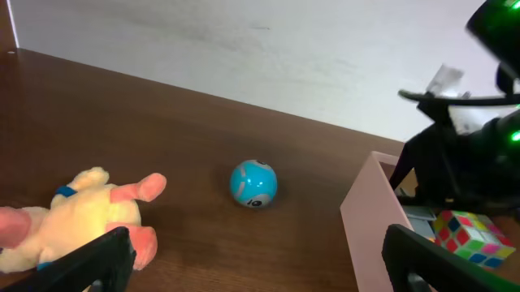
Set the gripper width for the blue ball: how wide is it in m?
0.057 m
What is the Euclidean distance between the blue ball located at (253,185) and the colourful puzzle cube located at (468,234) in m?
0.259 m
